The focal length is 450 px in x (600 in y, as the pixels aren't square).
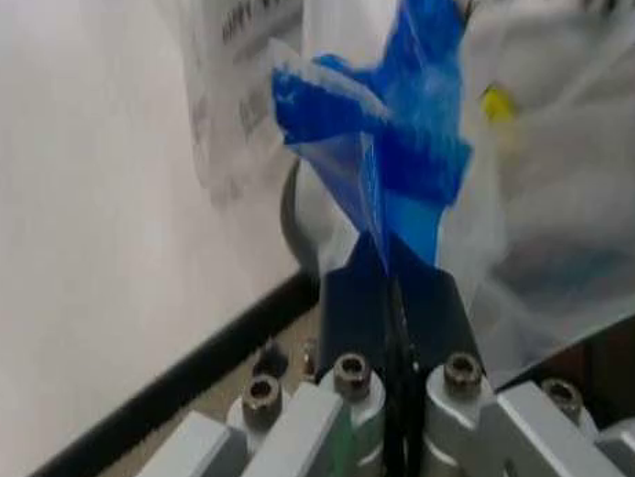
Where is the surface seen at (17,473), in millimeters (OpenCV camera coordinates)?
(-354, 208, 537)

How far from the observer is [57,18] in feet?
1.456

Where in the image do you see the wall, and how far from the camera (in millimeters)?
(28, 228), 478 millimeters

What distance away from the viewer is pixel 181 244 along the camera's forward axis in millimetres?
542

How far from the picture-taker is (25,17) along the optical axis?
17.11 inches

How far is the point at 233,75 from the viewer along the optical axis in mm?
460

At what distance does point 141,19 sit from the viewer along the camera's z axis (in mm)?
471

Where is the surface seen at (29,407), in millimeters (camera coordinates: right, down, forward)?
(-329, 146, 523)

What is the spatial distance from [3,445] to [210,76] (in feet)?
1.315

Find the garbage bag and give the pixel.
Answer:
[591, 186]

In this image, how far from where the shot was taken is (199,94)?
1.422 feet

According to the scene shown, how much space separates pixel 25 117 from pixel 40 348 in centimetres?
19.1

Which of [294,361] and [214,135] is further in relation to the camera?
[294,361]

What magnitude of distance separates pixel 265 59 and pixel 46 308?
316 mm

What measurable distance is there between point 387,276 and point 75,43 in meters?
0.449

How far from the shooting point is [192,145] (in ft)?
1.702

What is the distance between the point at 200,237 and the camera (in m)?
0.550
